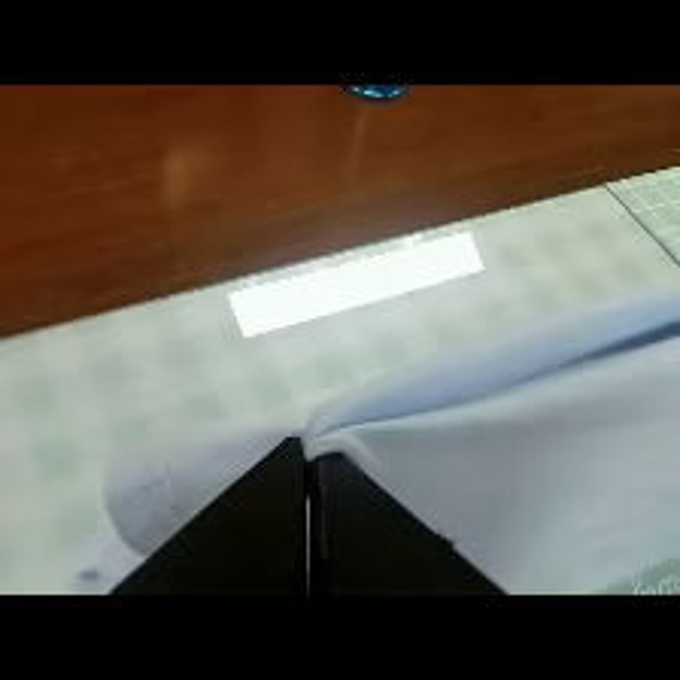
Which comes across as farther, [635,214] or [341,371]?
[635,214]

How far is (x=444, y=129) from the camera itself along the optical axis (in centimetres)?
114.0

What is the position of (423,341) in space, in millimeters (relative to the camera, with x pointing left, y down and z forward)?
(-127, -12, 874)

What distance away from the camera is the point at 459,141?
1.128 m

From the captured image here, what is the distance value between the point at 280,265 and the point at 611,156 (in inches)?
23.78

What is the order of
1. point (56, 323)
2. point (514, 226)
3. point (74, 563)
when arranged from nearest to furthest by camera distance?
point (74, 563)
point (56, 323)
point (514, 226)

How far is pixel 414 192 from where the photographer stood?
104.2 cm

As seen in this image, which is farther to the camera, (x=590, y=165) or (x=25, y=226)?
(x=590, y=165)

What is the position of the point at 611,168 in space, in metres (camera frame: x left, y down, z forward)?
(-0.463, -0.288, 1.144)

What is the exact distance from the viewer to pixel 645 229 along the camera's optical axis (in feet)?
3.461

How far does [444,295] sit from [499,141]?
1.190 feet

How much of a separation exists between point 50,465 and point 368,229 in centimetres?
51.1

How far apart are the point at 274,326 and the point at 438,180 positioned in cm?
37.9

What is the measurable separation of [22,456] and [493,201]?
0.717 meters

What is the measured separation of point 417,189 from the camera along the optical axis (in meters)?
1.046

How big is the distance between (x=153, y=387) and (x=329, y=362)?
19.8 centimetres

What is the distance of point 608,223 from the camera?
1054 mm

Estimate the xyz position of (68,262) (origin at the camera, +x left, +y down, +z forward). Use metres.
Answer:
(0.298, -0.107, 0.874)

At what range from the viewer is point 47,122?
1.014 m

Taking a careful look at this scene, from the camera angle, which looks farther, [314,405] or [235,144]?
[235,144]

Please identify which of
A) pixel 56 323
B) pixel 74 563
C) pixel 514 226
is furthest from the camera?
pixel 514 226

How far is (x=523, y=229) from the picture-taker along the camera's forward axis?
3.344ft

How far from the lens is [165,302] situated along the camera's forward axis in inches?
33.62
